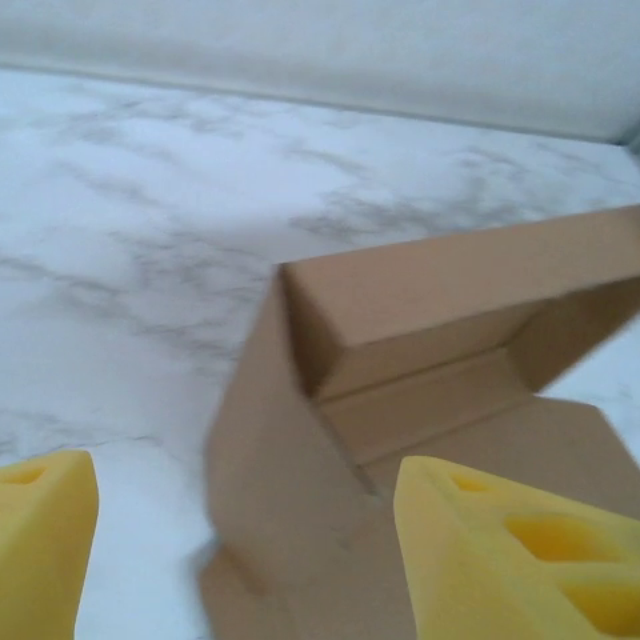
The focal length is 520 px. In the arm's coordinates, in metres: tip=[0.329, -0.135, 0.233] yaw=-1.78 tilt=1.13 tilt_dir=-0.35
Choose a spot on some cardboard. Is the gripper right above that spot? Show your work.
Cardboard: pixel (439, 306)
Going straight down, the gripper lands at: (127, 598)
Error right in the picture ≈ 0.100 m
Error up in the picture ≈ 0.100 m
Picture right, in the arm's axes = (cos(yaw), sin(yaw)) = (cos(-1.78), sin(-1.78)) = (-0.208, -0.978)
Picture up, in the arm's axes = (-sin(yaw), cos(yaw)) = (0.978, -0.208)
Move = error right × picture right + error up × picture up = 0.100 × (-0.208, -0.978) + 0.100 × (0.978, -0.208) = (0.077, -0.119) m
Target = tip + move = (0.329, -0.135) + (0.077, -0.119) = (0.406, -0.254) m
Distance to move = √(0.077² + (-0.119)²) = 0.142 m
Lined up (within 0.02 m)? 0.142 ≥ 0.02, so no
